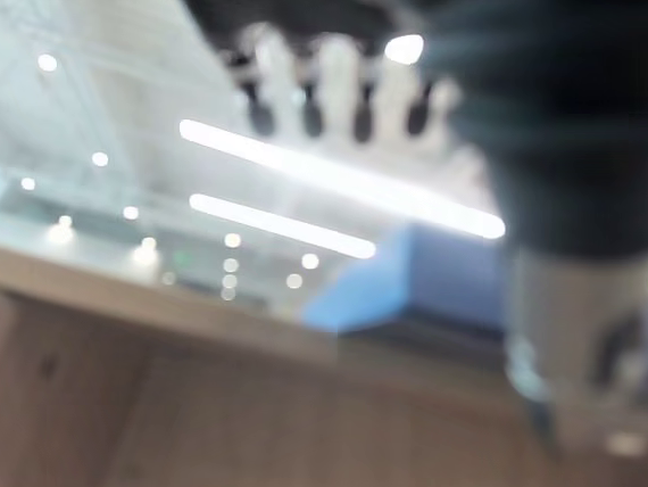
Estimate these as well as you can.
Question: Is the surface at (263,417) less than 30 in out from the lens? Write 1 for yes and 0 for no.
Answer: 1

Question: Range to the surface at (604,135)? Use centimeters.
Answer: 6 cm

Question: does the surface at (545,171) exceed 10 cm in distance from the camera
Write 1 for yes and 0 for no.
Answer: 0

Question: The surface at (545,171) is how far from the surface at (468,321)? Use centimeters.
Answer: 12 cm

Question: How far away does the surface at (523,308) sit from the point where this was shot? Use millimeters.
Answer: 92 mm

